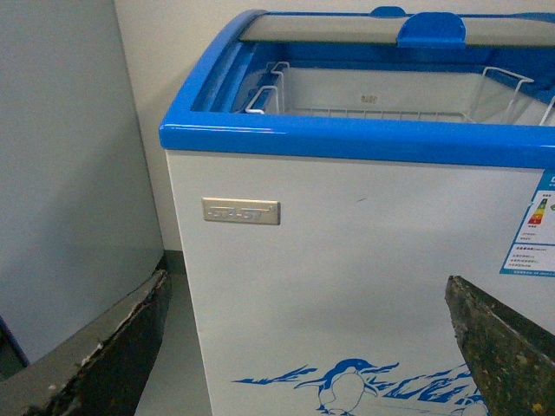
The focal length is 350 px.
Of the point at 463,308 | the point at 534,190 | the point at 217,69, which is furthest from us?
the point at 217,69

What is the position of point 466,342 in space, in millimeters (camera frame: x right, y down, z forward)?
(50, 34, 91)

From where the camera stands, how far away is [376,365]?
408 millimetres

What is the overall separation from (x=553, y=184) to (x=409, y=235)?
11.5cm

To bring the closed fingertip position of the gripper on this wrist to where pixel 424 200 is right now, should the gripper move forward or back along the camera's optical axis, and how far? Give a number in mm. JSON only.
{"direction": "forward", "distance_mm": 185}

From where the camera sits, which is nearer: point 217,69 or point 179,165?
point 179,165

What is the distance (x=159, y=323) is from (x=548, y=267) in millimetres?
354

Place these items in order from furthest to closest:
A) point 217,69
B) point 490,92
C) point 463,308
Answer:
1. point 490,92
2. point 217,69
3. point 463,308

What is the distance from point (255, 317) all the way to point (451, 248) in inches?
8.35

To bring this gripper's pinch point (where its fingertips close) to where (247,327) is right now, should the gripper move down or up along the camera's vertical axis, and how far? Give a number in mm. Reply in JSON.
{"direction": "down", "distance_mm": 108}

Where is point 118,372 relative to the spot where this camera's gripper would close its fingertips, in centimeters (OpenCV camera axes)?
(-4.3, 1.2, -2.9)

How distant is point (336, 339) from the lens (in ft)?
1.275

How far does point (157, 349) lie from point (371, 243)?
25.1 centimetres

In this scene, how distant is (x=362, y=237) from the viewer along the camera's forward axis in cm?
31.1

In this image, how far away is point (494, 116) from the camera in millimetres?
630

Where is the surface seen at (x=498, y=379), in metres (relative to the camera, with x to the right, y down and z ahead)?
(0.052, 0.039, 0.080)

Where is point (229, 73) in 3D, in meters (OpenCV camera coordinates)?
(-0.052, -0.151, 0.373)

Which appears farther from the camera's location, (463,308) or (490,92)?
(490,92)

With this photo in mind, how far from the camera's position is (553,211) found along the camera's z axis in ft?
0.923

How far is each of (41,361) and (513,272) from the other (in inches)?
14.40

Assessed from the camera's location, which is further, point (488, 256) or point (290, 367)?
point (290, 367)

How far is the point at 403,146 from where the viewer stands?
261 millimetres

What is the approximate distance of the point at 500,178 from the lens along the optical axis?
270mm

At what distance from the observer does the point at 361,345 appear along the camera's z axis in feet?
1.279

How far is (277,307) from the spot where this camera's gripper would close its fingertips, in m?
0.280

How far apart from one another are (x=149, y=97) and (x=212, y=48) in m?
0.545

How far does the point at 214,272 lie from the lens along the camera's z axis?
35.5 cm
